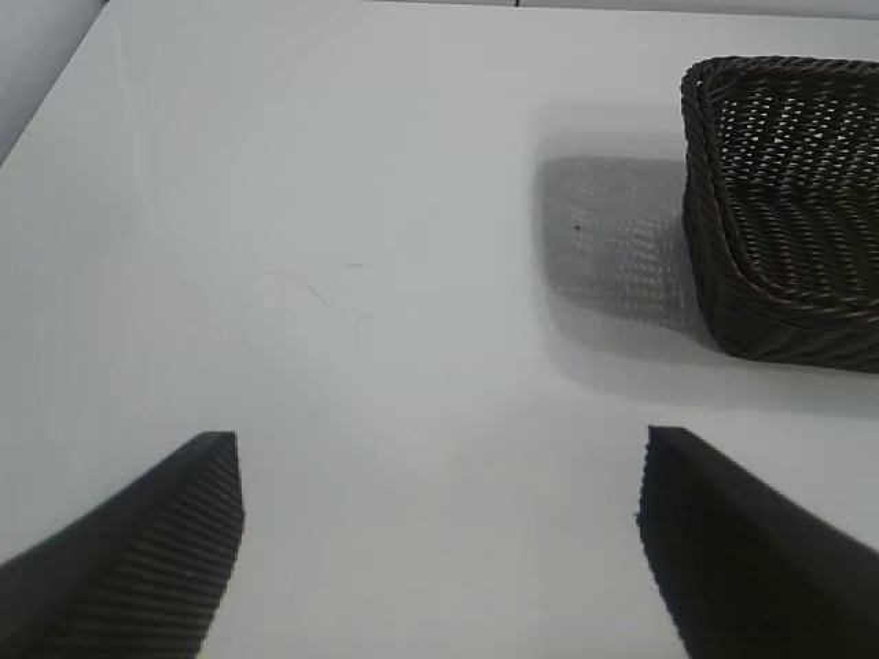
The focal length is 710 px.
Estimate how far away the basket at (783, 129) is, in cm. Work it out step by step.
True size ~ 18.6 cm
Opposite edges: (780, 58), (780, 361)
Apparent size = 361 - 58 = 303 px
Depth = focal length * true size / apparent size = 710 * 18.6 / 303 = 43.6 cm
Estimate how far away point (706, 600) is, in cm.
10.0
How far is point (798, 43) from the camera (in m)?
0.632
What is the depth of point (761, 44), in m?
0.628
